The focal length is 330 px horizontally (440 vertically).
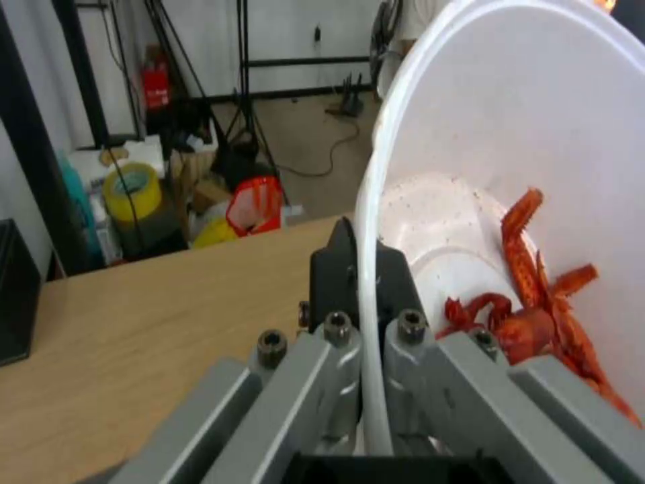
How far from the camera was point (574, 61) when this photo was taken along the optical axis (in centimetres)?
17.6

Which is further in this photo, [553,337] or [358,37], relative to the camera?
[358,37]

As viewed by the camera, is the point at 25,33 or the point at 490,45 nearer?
the point at 490,45

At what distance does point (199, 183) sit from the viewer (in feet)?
5.724

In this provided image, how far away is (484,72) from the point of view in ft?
0.584

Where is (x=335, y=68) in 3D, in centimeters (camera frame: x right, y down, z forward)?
(11.9, -117.7, 293.2)

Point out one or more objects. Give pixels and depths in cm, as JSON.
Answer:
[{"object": "shells", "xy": [537, 308], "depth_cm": 18.5}, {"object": "bowl", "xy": [524, 134], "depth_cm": 20.1}]

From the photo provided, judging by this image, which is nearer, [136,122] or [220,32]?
[136,122]

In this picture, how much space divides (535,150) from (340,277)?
0.161 m

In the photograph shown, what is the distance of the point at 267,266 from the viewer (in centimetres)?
59.5

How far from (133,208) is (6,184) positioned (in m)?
0.218

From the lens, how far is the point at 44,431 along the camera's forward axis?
392mm

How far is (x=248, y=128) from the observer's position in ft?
6.988

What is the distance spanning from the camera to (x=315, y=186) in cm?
212.4

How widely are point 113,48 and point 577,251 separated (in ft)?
5.523

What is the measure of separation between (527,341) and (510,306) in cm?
2.0

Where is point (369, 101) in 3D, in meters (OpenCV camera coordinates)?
(0.432, -0.978, 2.995)

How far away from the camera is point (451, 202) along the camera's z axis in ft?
0.684
